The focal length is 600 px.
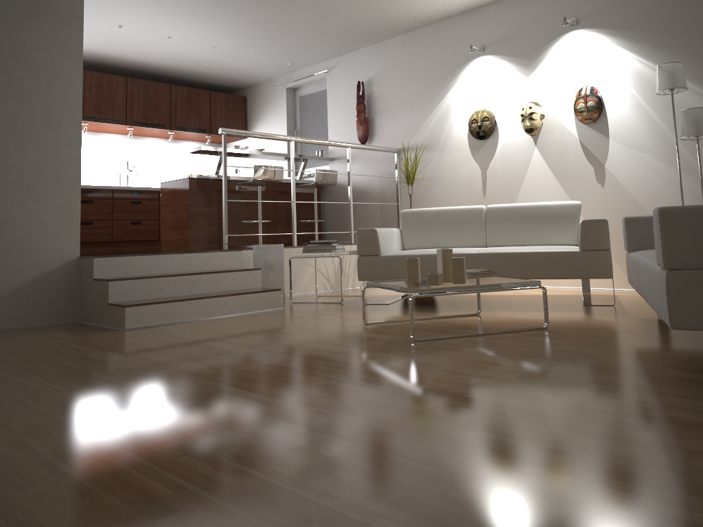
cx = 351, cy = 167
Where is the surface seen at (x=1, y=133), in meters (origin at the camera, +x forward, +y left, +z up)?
(3.99, 2.32, 0.22)

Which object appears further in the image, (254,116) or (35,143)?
(254,116)

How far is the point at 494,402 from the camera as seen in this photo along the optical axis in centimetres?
183

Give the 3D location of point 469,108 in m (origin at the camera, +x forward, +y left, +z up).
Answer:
(6.16, -1.21, 0.60)

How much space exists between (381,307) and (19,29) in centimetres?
319

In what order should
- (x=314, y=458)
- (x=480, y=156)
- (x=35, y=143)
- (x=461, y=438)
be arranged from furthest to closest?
(x=480, y=156) → (x=35, y=143) → (x=461, y=438) → (x=314, y=458)

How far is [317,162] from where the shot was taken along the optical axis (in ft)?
25.2

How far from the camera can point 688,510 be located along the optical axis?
1.09 metres

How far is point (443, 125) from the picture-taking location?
252 inches

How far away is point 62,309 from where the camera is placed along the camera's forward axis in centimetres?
413

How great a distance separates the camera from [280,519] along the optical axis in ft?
3.66

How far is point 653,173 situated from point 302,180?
3981 millimetres

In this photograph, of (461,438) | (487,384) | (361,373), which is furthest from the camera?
(361,373)

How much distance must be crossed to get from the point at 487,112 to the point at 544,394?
14.2 feet

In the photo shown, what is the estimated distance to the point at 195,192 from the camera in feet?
20.9

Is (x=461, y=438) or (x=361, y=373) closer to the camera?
(x=461, y=438)

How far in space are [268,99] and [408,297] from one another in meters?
4.52

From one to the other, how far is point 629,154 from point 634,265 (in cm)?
230

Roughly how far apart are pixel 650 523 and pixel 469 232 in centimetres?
384

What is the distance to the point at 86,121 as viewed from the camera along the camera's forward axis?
24.2ft

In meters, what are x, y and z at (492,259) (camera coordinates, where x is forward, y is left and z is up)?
(4.18, -0.98, -0.64)

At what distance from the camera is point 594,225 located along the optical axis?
396 centimetres

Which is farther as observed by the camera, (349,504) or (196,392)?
(196,392)
